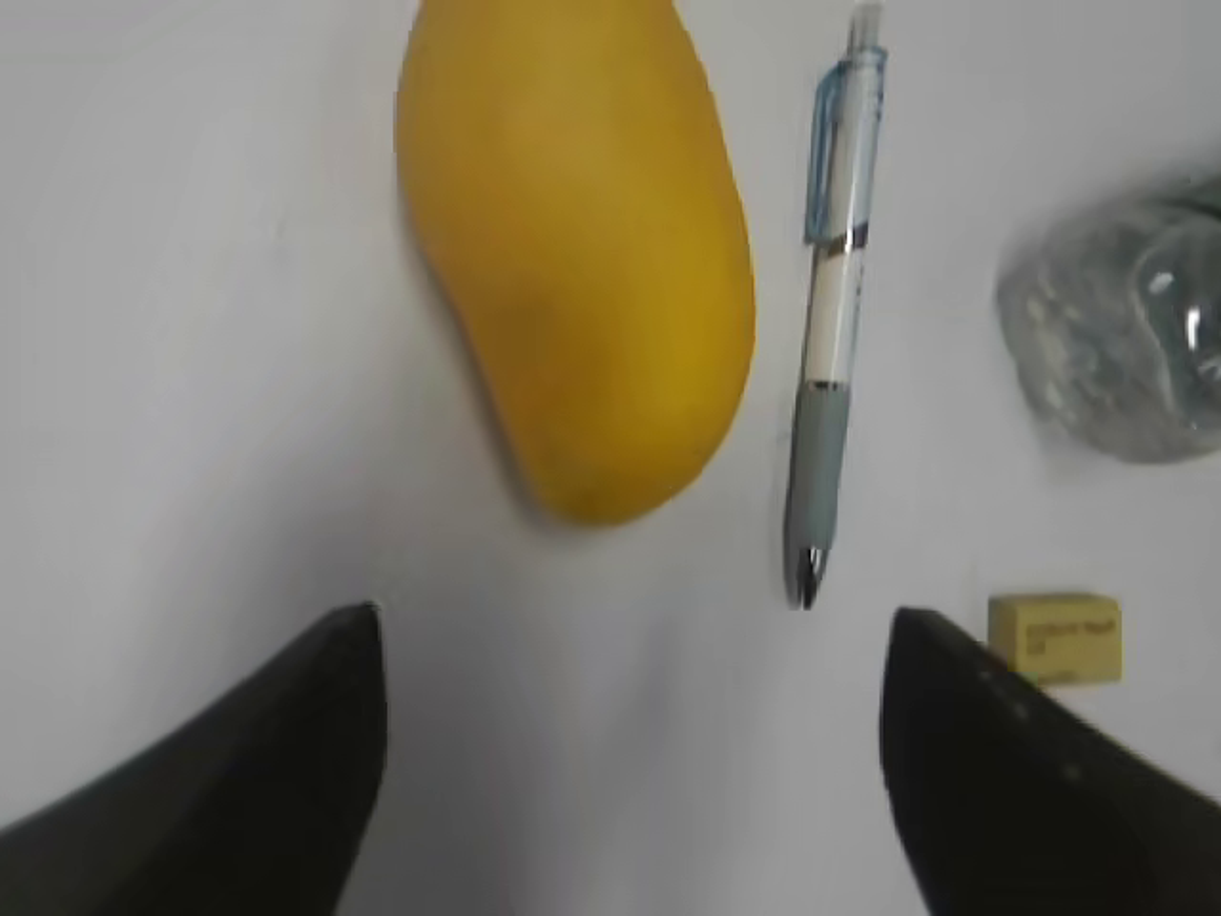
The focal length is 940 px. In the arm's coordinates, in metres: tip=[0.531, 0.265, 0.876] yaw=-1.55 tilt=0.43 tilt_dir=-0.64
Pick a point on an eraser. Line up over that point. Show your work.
Eraser: pixel (1054, 638)
Going straight down, the gripper lands at: (504, 545)
Offset right in the image ≈ 0.139 m
Offset up in the image ≈ -0.027 m
Image right, in the arm's axes = (cos(yaw), sin(yaw)) = (cos(-1.55), sin(-1.55)) = (0.021, -1.000)
Image up, in the arm's axes = (-sin(yaw), cos(yaw)) = (1.000, 0.021)
Move = offset right × image right + offset up × image up = 0.139 × (0.021, -1.000) + (-0.027) × (1.000, 0.021) = (-0.024, -0.140) m
Goal = tip + move = (0.531, 0.265) + (-0.024, -0.140) = (0.507, 0.125) m
Distance to move = √((-0.024)² + (-0.140)²) = 0.142 m
Already lined up (within 0.02 m)? 0.142 ≥ 0.02, so no
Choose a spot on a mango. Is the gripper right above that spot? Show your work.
Mango: pixel (582, 250)
Going straight down, the gripper lands at: (504, 545)
Offset right in the image ≈ 0.005 m
Offset up in the image ≈ 0.060 m
Image right, in the arm's axes = (cos(yaw), sin(yaw)) = (cos(-1.55), sin(-1.55)) = (0.021, -1.000)
Image up, in the arm's axes = (-sin(yaw), cos(yaw)) = (1.000, 0.021)
Move = offset right × image right + offset up × image up = 0.005 × (0.021, -1.000) + 0.060 × (1.000, 0.021) = (0.060, -0.004) m
Goal = tip + move = (0.531, 0.265) + (0.060, -0.004) = (0.591, 0.261) m
Distance to move = √(0.060² + (-0.004)²) = 0.060 m
Lined up (within 0.02 m)? 0.060 ≥ 0.02, so no
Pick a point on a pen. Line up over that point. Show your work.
Pen: pixel (830, 325)
Going straight down, the gripper lands at: (504, 545)
Offset right in the image ≈ 0.077 m
Offset up in the image ≈ 0.052 m
Image right, in the arm's axes = (cos(yaw), sin(yaw)) = (cos(-1.55), sin(-1.55)) = (0.021, -1.000)
Image up, in the arm's axes = (-sin(yaw), cos(yaw)) = (1.000, 0.021)
Move = offset right × image right + offset up × image up = 0.077 × (0.021, -1.000) + 0.052 × (1.000, 0.021) = (0.054, -0.076) m
Goal = tip + move = (0.531, 0.265) + (0.054, -0.076) = (0.585, 0.189) m
Distance to move = √(0.054² + (-0.076)²) = 0.093 m
Already lined up (within 0.02 m)? 0.093 ≥ 0.02, so no
